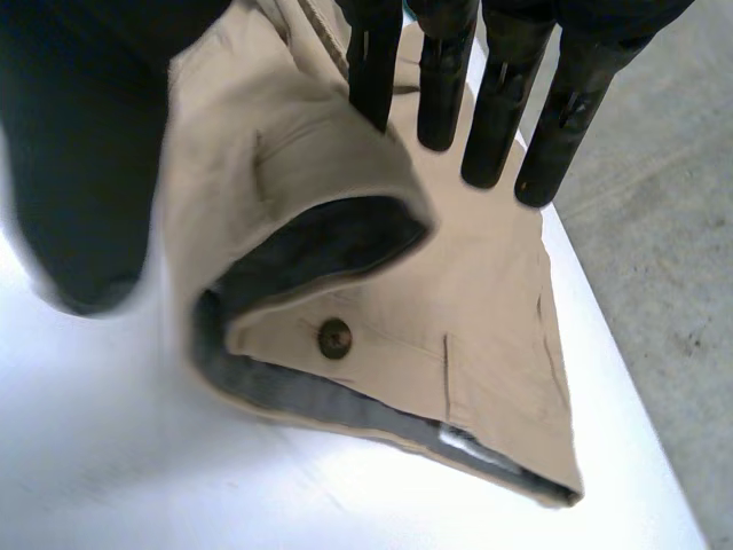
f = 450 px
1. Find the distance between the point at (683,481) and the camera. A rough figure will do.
around 48cm
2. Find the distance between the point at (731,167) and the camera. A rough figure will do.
around 49cm
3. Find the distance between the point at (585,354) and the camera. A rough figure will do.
around 46cm
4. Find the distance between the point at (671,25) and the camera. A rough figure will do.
around 56cm
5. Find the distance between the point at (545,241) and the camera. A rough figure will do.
around 54cm
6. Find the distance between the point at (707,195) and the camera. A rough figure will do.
around 50cm
